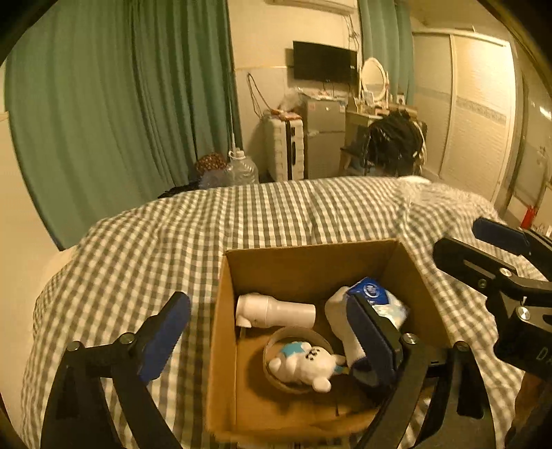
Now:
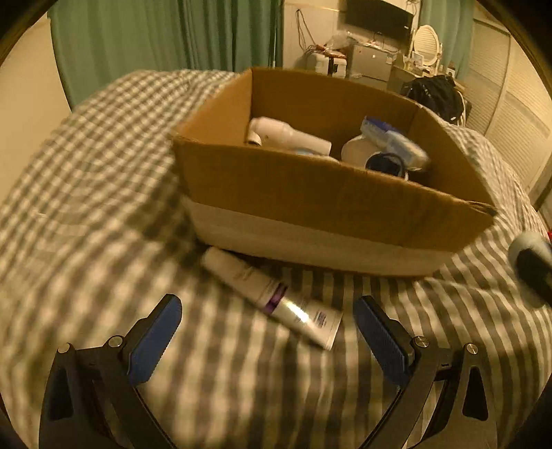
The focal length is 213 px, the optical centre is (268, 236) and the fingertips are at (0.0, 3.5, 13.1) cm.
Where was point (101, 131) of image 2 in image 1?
[87, 309]
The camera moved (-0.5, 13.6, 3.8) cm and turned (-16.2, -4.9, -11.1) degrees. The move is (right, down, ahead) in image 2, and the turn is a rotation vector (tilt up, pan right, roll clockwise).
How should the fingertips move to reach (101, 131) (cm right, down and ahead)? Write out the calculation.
Match in image 1: (87, 309)
Lens distortion: too large to triangulate
Estimated depth ≈ 16.4 cm
Right of the camera ≈ -19.2 cm
Down from the camera ≈ -12.0 cm
From the fingertips = (right, down, depth) - fingertips = (-19.2, -12.0, 16.4) - (0.0, 3.5, 13.1) = (-19.2, -15.5, 3.3) cm
Is that point where the fingertips would close? no
